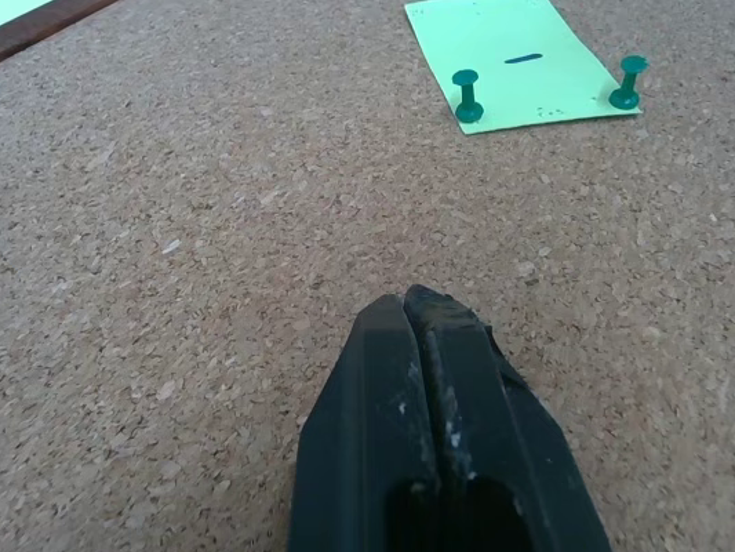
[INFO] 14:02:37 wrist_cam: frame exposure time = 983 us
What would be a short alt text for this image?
Dark gripper over a corkboard with a pinned green note
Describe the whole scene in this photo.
A dark gripper with its two fingers close together reaches in from the bottom over a speckled brown cork surface. Near the top right, a light green piece of paper with a short dark mark on it has a green push pin at each of its two nearer corners. A strip of dark brown edging and a pale patch show in the top left corner.
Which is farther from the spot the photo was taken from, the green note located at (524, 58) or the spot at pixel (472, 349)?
The green note located at (524, 58)
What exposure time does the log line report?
The log line reports an exposure time of 983 us.
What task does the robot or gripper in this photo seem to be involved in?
Possibly pinning or unpinning a note
